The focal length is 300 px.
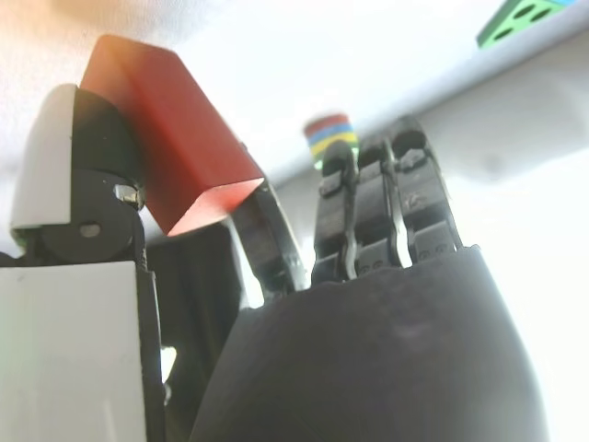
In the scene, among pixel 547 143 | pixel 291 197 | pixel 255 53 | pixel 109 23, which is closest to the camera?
pixel 109 23

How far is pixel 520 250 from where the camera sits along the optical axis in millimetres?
323

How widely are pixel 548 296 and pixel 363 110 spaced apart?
273mm

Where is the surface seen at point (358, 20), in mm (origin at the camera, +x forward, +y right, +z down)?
(144, 21, -103)

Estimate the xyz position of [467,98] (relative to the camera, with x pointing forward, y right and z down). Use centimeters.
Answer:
(32.7, 16.4, -14.7)

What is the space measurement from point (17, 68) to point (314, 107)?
17.0 cm

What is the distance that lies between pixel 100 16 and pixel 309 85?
0.120 metres

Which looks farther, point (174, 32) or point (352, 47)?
point (352, 47)

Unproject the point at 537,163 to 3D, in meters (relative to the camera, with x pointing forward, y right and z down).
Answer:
(0.297, 0.219, -0.071)

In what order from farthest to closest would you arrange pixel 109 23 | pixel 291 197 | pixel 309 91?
pixel 291 197
pixel 309 91
pixel 109 23

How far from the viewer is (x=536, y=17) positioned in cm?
18.4

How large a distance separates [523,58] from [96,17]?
13.31 inches

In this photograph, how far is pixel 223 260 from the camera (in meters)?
0.706

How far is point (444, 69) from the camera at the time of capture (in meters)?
0.244

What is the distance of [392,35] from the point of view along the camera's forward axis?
0.549ft

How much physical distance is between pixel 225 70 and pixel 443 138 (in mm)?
273

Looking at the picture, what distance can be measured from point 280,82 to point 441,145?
0.235 m

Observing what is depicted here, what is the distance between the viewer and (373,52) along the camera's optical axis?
0.586 feet

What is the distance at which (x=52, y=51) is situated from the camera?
102 millimetres

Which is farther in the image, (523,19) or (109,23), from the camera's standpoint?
(523,19)

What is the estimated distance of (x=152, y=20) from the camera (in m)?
0.105

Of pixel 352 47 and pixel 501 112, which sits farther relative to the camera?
pixel 501 112

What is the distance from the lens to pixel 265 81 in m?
0.171
